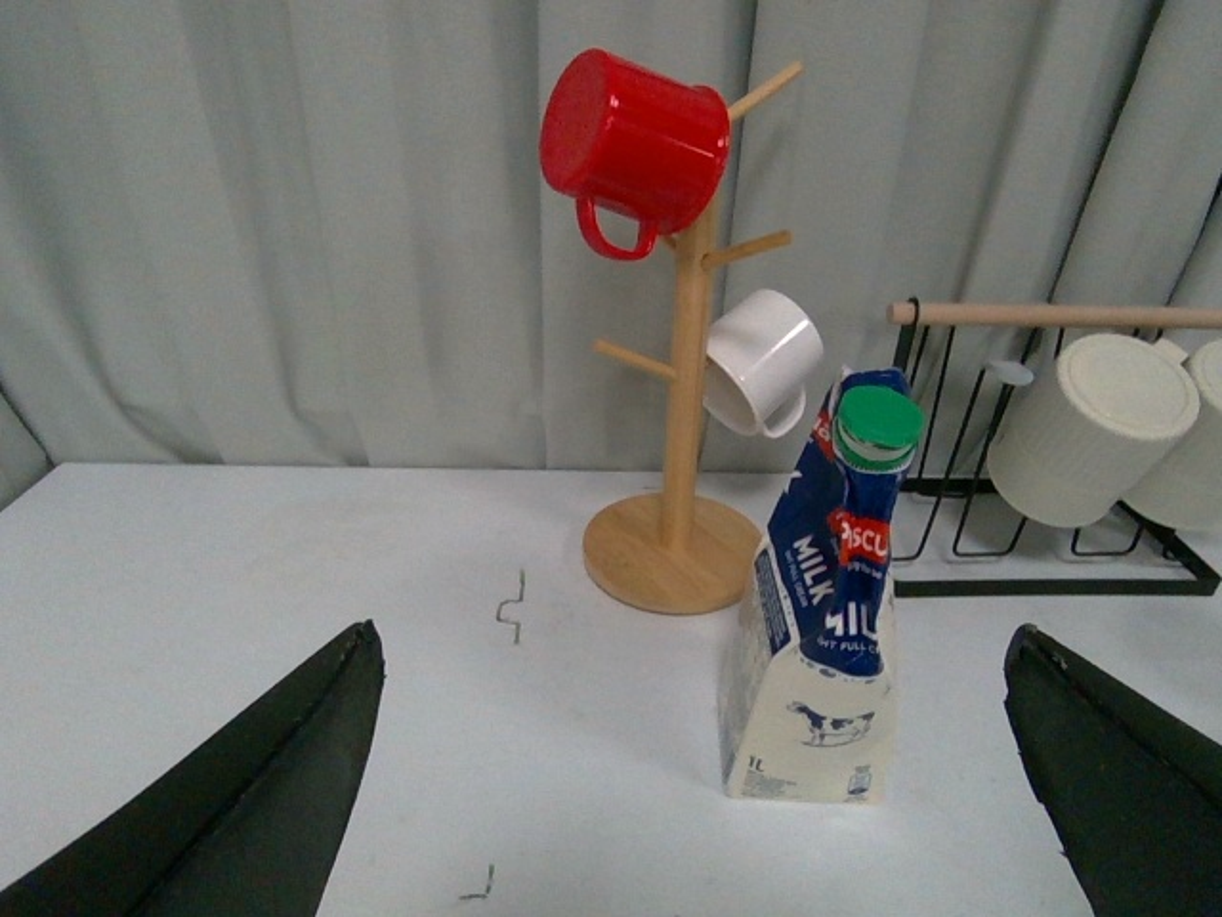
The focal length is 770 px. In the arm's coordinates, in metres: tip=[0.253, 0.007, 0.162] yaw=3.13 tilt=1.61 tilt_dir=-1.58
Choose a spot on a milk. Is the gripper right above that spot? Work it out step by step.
Milk: at (820, 629)
Going straight down, the gripper lands: below the image
Offset right in the image ≈ 0.076 m
Offset up in the image ≈ 0.151 m
Image right, in the arm's axes = (cos(yaw), sin(yaw)) = (cos(3.13), sin(3.13)) = (-1.000, 0.012)
Image up, in the arm's axes = (-sin(yaw), cos(yaw)) = (-0.012, -1.000)
Move = offset right × image right + offset up × image up = 0.076 × (-1.000, 0.012) + 0.151 × (-0.012, -1.000) = (-0.078, -0.150) m
Goal = tip + move = (0.253, 0.007) + (-0.078, -0.150) = (0.175, -0.143) m
Distance to move = √((-0.078)² + (-0.150)²) = 0.169 m
Lined up (within 0.02 m)? 0.169 ≥ 0.02, so no
